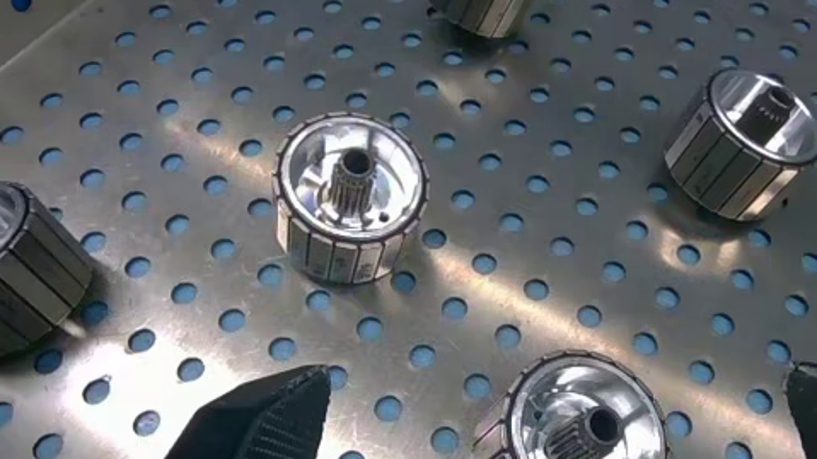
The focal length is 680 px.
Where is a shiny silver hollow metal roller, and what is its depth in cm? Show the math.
Pixel: (746, 135)
Edges: (692, 198), (789, 89)
Size in pixels = √((789 − 692)² + (198 − 89)²) = 146 px
Actual size ≈ 4.0 cm
Depth = focal length × actual size ÷ size in pixels = 680 × 4.0 ÷ 146 = 18.6 cm
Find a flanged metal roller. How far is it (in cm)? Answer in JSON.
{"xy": [570, 447], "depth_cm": 14.1}
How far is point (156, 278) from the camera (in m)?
0.182
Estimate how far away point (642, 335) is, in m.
0.190
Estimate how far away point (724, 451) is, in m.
0.176
